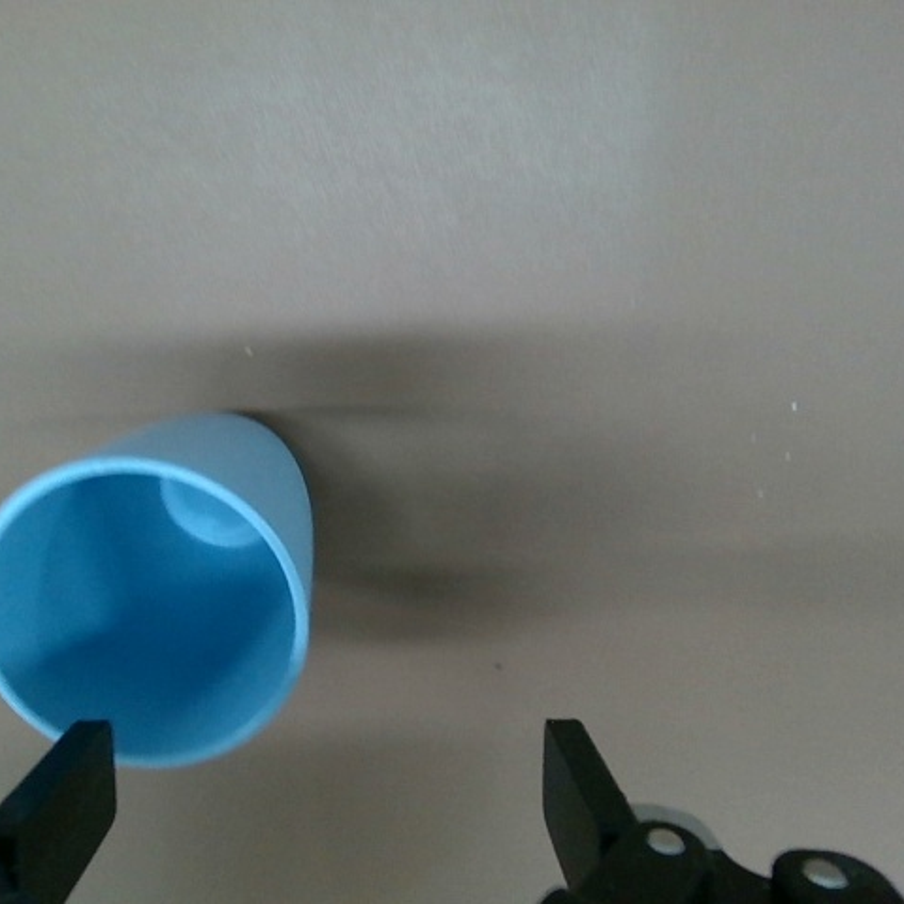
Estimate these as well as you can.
lateral offset of the blue cup at pixel <145, 611> from the gripper fingers?
a: right 6.7 cm b: left 6.7 cm
b

Along the approach direction, how far is the blue cup at pixel <145, 611> past the fingertips?
a: 7.9 cm b: 15.4 cm c: 4.1 cm
a

